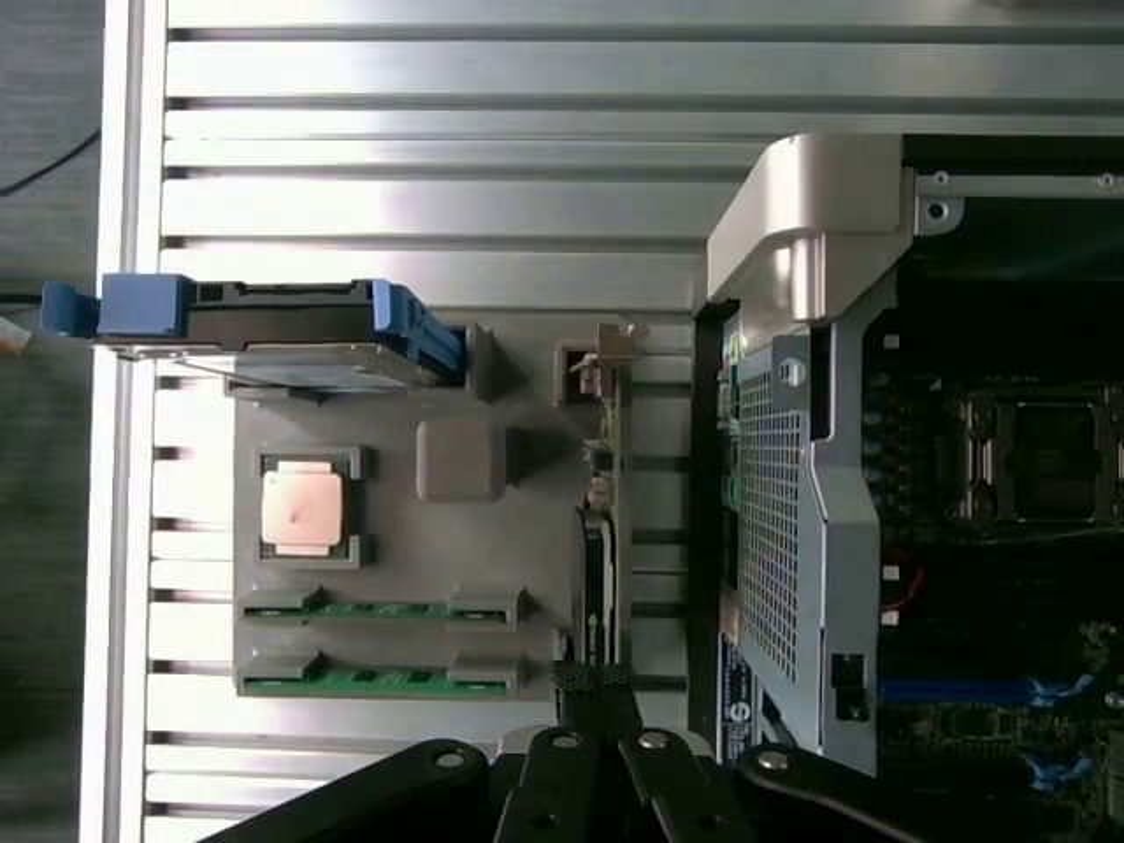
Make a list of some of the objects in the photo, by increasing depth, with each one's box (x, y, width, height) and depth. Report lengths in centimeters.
- blue memory slot: [878, 680, 153, 26]; 34.4 cm
- green RAM stick: [244, 667, 264, 32]; 35.5 cm
- green RAM stick: [244, 602, 262, 23]; 35.8 cm

